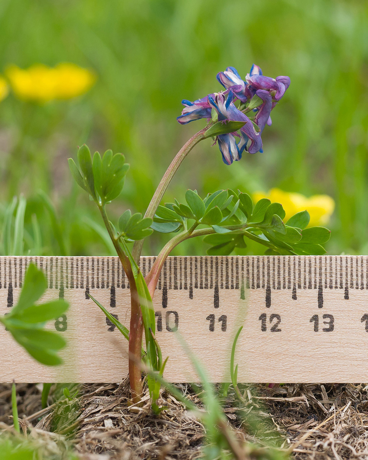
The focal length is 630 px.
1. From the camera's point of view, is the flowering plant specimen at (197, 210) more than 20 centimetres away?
no
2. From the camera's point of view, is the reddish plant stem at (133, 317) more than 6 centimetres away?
yes
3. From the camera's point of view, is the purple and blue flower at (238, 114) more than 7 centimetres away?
yes
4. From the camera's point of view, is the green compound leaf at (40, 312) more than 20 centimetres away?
no
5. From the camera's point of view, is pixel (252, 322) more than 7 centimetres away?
yes
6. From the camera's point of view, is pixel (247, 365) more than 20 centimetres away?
no
